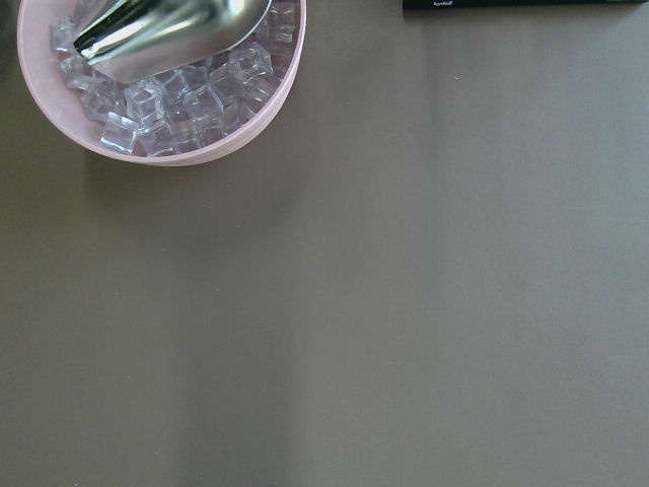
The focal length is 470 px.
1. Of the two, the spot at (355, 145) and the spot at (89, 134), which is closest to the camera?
I'd say the spot at (89, 134).
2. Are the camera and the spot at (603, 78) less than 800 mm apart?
Yep
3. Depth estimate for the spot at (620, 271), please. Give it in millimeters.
It's roughly 365 mm from the lens.
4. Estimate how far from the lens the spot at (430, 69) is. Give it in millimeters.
Roughly 392 mm from the viewpoint.
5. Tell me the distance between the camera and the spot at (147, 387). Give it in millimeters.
Estimated at 379 mm.
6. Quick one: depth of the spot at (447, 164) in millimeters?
383 mm, roughly.
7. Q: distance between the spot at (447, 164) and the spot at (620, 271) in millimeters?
Looks like 157 mm.
